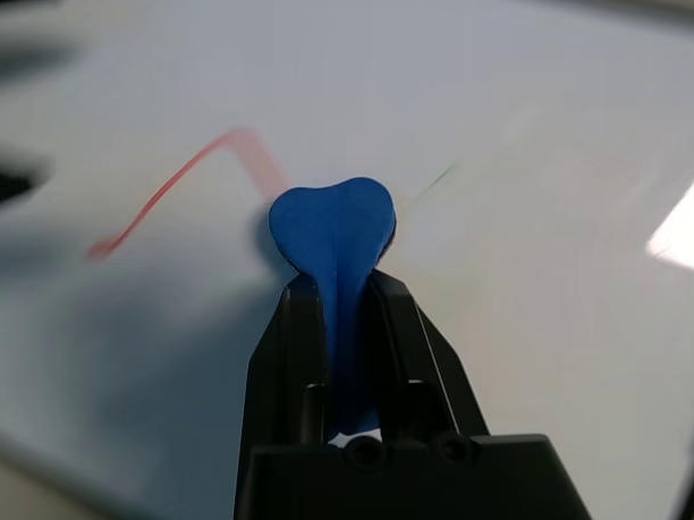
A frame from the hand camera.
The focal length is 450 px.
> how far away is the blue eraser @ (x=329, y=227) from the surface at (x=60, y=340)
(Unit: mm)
Approximately 127 millimeters
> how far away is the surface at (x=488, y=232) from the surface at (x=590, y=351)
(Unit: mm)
Approximately 57 millimeters
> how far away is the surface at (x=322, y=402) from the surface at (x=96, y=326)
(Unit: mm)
Approximately 139 millimeters
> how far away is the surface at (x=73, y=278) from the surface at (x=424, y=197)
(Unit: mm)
Approximately 153 millimeters
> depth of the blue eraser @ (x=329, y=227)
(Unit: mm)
Approximately 141 millimeters
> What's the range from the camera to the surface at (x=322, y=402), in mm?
Approximately 83 millimeters
